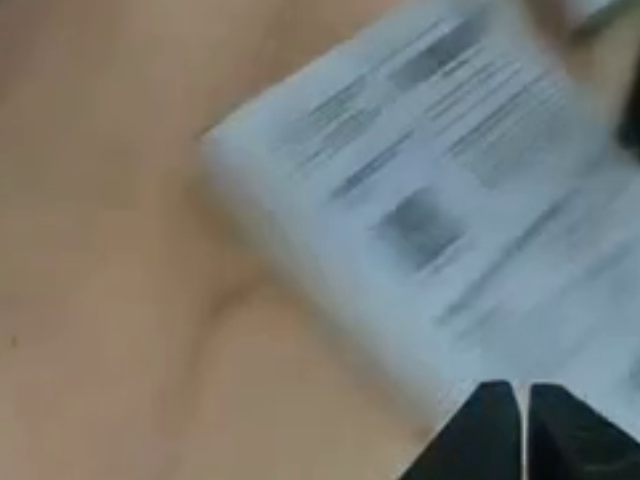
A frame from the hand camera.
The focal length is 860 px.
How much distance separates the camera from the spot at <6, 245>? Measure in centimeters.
It's roughly 15.9 centimeters from the lens.
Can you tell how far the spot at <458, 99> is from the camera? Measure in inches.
Depth: 7.4 inches.
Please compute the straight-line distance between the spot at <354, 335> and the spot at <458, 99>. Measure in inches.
I'd say 2.3 inches.
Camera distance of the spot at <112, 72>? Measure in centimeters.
It's about 17.9 centimeters away.
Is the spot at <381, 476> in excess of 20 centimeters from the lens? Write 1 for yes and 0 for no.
0
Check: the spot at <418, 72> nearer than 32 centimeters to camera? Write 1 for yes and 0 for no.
1
